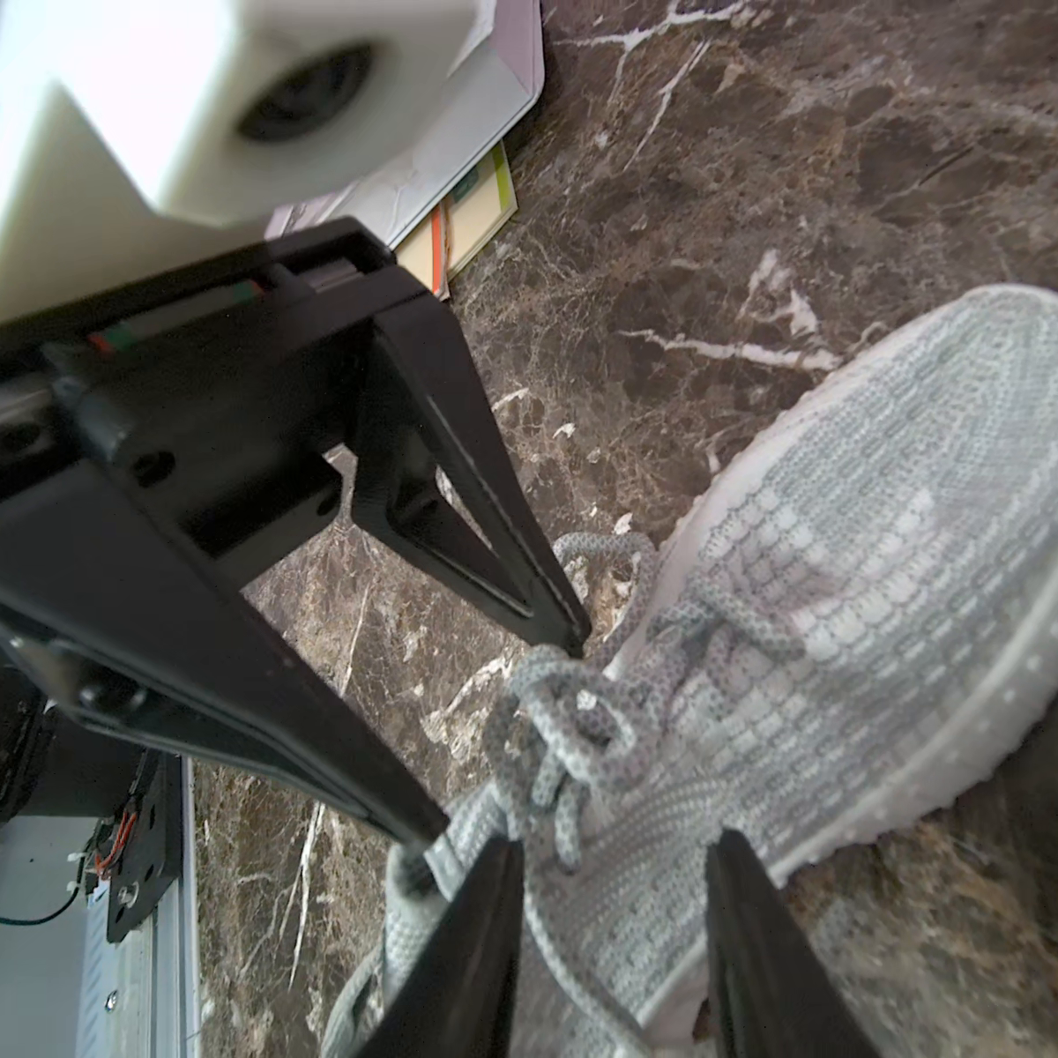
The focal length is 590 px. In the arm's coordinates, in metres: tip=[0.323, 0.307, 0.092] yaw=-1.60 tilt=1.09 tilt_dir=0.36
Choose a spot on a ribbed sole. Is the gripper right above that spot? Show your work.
Ribbed sole: at (954, 755)
Where the gripper would land: (697, 872)
Gap right in the image ≈ 0.047 m
Gap up in the image ≈ 0.018 m
Image right, in the arm's axes = (cos(yaw), sin(yaw)) = (cos(-1.60), sin(-1.60)) = (-0.029, -1.000)
Image up, in the arm's axes = (-sin(yaw), cos(yaw)) = (1.000, -0.029)
Move = gap right × image right + gap up × image up = 0.047 × (-0.029, -1.000) + 0.018 × (1.000, -0.029) = (0.017, -0.048) m
New position = tip + move = (0.323, 0.307) + (0.017, -0.048) = (0.340, 0.259) m
Length of the move = √(0.017² + (-0.048)²) = 0.051 m
Lined up (within 0.02 m)? 0.051 ≥ 0.02, so no
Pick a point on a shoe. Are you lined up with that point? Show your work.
Shoe: at (842, 648)
Where the gripper would land: (697, 872)
Gap right in the image ≈ 0.035 m
Gap up in the image ≈ 0.035 m
Image right, in the arm's axes = (cos(yaw), sin(yaw)) = (cos(-1.60), sin(-1.60)) = (-0.029, -1.000)
Image up, in the arm's axes = (-sin(yaw), cos(yaw)) = (1.000, -0.029)
Move = gap right × image right + gap up × image up = 0.035 × (-0.029, -1.000) + 0.035 × (1.000, -0.029) = (0.034, -0.036) m
New position = tip + move = (0.323, 0.307) + (0.034, -0.036) = (0.357, 0.271) m
Length of the move = √(0.034² + (-0.036)²) = 0.050 m
Lined up (within 0.02 m)? 0.050 ≥ 0.02, so no
